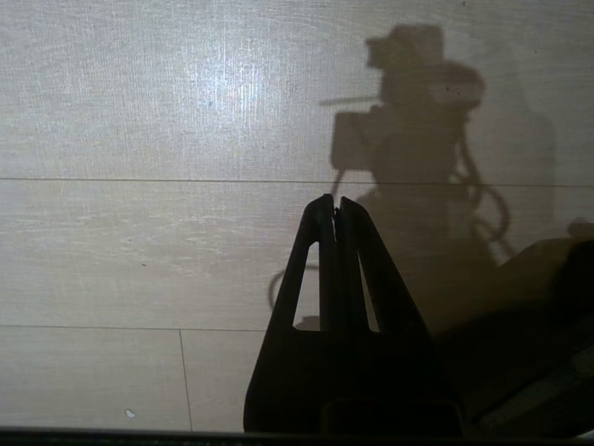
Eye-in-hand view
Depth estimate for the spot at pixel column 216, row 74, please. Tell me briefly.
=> About 16.1 inches.
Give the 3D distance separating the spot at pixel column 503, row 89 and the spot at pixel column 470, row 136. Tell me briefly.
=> Just about 2.1 inches.
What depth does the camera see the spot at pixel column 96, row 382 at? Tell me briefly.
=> Roughly 21.8 inches from the viewpoint.
